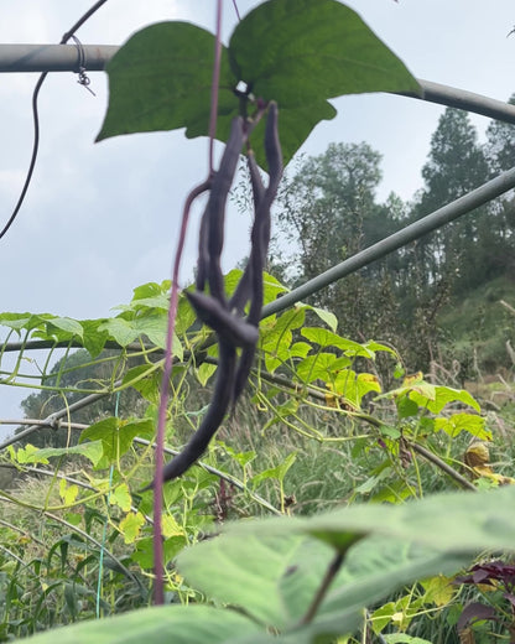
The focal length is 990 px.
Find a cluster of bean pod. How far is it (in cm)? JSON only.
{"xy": [245, 289], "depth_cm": 46.9}
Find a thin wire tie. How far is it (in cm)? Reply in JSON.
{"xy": [82, 66], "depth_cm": 82.4}
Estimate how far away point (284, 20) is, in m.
0.505
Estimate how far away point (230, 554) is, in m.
0.419
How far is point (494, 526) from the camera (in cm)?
35.8
